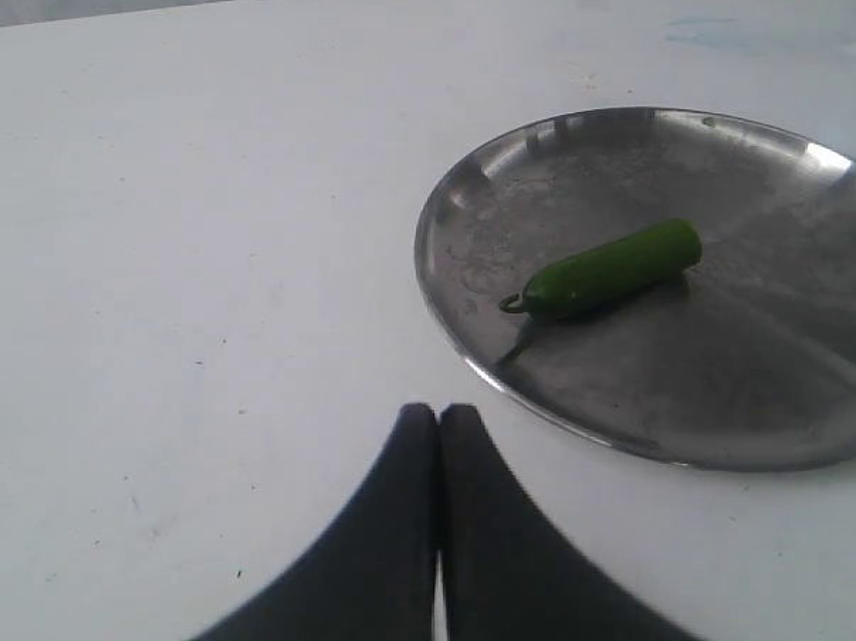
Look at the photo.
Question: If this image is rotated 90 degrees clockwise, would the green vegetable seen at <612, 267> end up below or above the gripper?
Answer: below

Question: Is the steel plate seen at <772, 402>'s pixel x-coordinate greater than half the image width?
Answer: yes

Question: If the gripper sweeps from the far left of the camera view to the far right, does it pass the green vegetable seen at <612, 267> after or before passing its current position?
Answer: after

